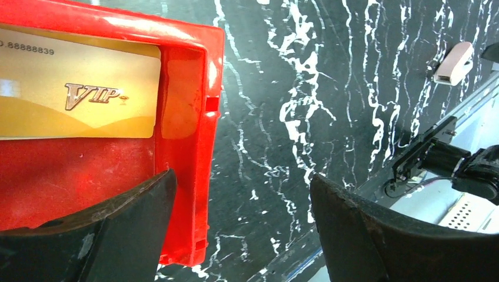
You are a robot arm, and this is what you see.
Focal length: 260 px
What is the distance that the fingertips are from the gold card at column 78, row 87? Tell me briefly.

The fingertips are 9.5cm from the gold card at column 78, row 87.

